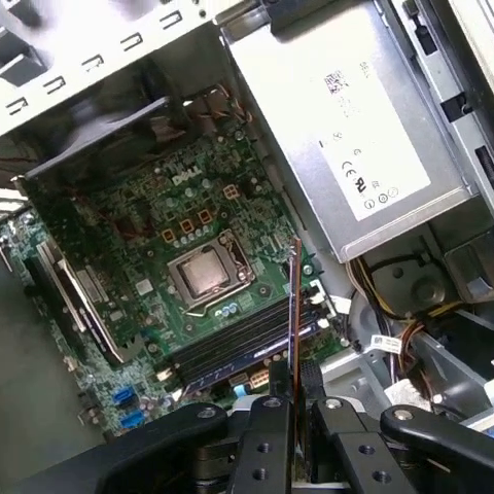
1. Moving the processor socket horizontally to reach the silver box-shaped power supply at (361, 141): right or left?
right
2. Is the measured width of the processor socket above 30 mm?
yes
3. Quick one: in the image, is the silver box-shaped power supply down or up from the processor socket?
up
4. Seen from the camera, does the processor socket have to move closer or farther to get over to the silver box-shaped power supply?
closer
